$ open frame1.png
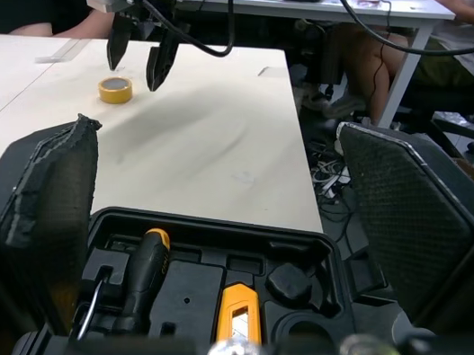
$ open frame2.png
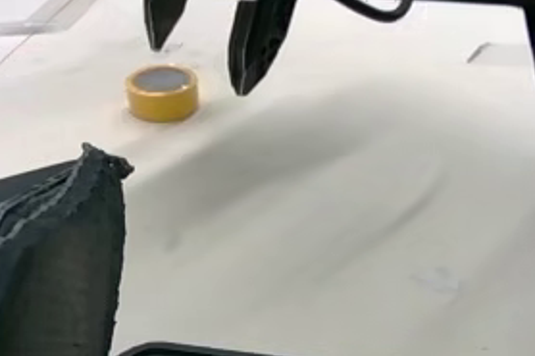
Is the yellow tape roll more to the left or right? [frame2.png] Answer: left
